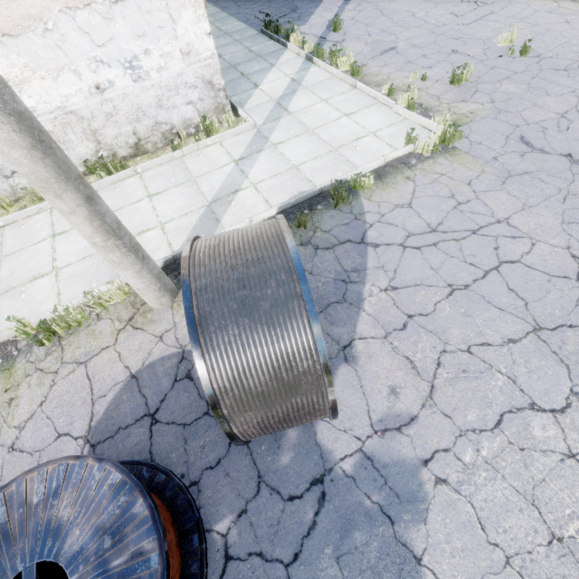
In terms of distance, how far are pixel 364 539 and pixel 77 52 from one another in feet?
28.2

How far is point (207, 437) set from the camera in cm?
348

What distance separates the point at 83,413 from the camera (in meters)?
3.79

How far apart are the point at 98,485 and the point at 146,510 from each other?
0.53 meters

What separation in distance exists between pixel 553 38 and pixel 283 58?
7.69 meters

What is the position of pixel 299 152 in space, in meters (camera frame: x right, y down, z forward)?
(0.23, -3.05, 6.45)

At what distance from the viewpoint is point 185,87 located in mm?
6516

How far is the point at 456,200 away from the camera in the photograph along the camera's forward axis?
5.14 meters

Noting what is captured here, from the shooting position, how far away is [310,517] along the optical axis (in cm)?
296

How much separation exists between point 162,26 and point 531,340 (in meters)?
8.23

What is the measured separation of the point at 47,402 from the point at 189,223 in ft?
11.5

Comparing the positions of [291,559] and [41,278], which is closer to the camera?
[291,559]

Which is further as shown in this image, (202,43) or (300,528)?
(202,43)

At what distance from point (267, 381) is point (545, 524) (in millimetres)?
3105

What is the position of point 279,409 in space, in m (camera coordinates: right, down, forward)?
(-0.08, 0.91, 2.20)

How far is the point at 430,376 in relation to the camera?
3.54 meters

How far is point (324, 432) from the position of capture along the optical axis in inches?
133

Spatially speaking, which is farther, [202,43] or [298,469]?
[202,43]

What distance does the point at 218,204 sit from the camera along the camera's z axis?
18.9ft

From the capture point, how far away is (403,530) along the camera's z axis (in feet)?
9.29

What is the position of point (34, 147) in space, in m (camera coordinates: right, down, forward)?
(-2.15, -1.20, 2.45)

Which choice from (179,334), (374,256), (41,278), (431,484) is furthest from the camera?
(41,278)

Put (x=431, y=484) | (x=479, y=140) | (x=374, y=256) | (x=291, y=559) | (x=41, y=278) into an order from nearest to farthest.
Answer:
(x=291, y=559), (x=431, y=484), (x=374, y=256), (x=41, y=278), (x=479, y=140)
